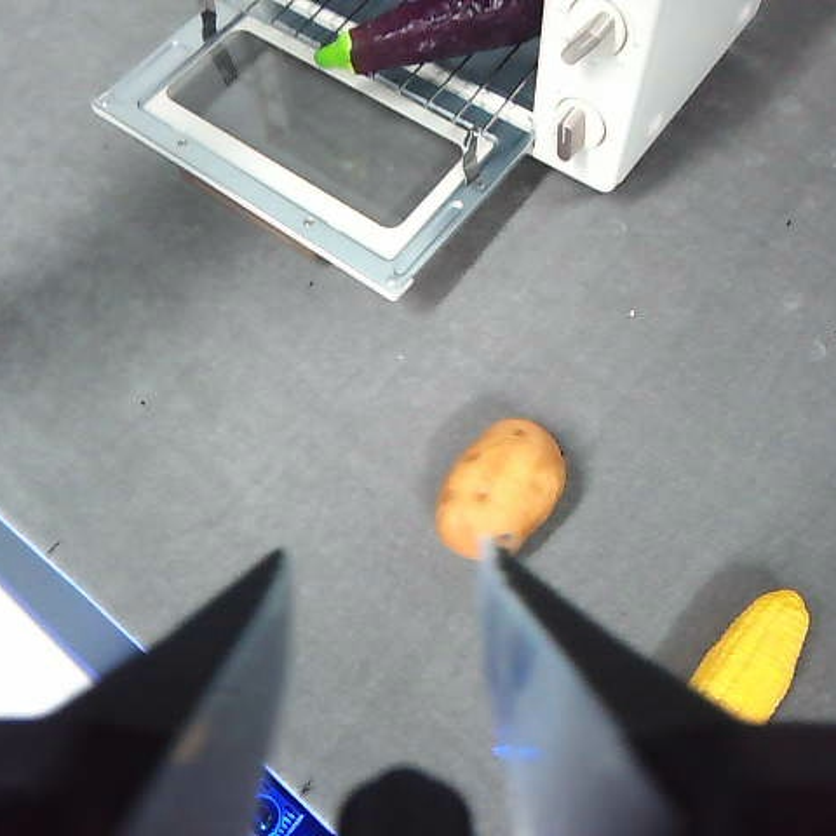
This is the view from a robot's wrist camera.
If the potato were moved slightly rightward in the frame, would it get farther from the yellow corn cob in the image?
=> no
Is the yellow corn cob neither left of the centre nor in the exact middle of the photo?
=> yes
